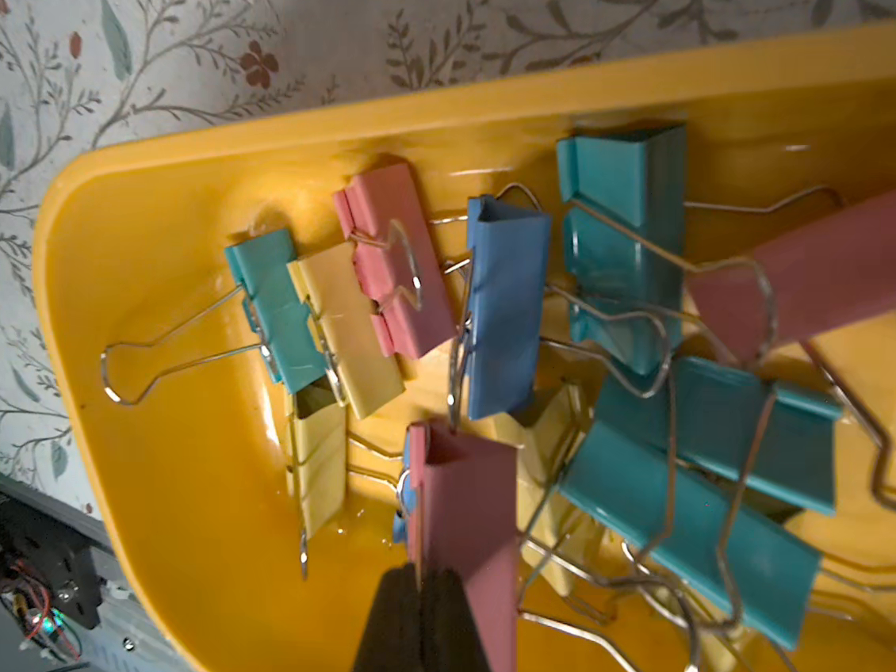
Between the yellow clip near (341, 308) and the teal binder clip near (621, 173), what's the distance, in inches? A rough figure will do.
About 3 in
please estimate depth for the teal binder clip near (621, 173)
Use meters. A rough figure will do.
About 0.12 m
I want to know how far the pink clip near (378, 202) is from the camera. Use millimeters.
About 146 mm
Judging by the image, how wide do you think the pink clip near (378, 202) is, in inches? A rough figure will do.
About 1 in
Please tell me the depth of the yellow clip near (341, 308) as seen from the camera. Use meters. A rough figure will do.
About 0.16 m
